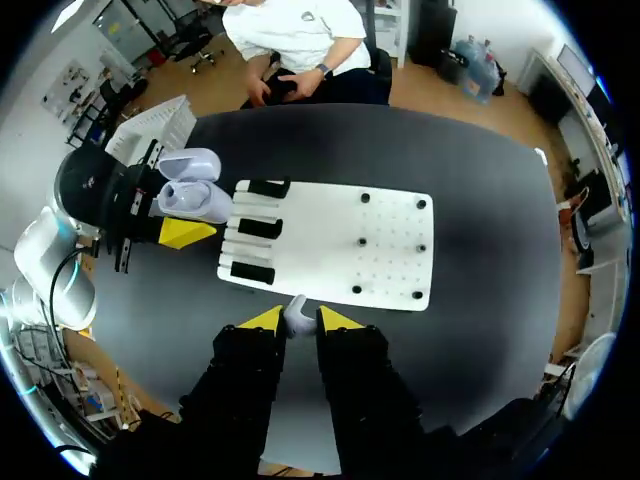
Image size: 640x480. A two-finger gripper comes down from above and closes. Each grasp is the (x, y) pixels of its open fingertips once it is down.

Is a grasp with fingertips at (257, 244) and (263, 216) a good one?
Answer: Yes

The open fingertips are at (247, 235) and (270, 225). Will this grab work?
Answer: No

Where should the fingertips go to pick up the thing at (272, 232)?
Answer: [[262, 246], [267, 216]]

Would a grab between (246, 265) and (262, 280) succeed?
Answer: No

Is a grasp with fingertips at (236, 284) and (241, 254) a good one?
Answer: Yes

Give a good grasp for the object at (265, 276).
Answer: [[255, 288], [260, 258]]

